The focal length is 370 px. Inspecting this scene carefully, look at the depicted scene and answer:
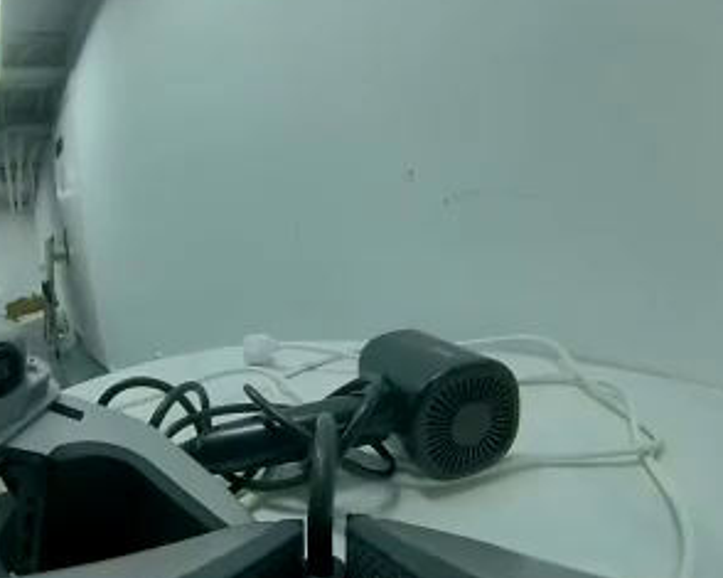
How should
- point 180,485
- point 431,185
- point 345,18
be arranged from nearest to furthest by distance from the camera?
point 180,485 < point 431,185 < point 345,18

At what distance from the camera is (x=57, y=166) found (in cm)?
259.0

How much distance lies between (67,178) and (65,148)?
0.808 feet

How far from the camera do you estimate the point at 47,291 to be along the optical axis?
9.628ft

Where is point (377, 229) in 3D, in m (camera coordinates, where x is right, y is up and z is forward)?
(0.024, 0.088, 0.557)

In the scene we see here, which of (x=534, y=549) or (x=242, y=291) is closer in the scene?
(x=534, y=549)

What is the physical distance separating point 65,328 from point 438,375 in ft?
13.541

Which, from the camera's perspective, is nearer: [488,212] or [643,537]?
[643,537]

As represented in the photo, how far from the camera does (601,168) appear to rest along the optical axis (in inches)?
13.82

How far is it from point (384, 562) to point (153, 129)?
1.361 m

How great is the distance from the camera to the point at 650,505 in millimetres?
163

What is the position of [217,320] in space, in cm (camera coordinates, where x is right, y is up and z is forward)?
(-38.7, -8.1, 95.3)

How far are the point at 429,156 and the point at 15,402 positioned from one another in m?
0.488

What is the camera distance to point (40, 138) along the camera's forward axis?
304.0cm

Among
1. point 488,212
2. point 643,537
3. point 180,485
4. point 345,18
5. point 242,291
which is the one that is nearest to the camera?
point 180,485

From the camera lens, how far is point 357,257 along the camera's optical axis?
0.590 metres

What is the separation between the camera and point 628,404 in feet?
0.881

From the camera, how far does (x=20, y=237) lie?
377.0 cm

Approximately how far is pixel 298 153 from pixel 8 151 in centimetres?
473.8

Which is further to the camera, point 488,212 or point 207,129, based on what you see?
point 207,129

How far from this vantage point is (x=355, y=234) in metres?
0.585

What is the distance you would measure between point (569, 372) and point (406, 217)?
0.948 feet

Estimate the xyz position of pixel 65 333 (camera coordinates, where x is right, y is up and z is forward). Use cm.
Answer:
(-293.8, -36.7, 302.9)
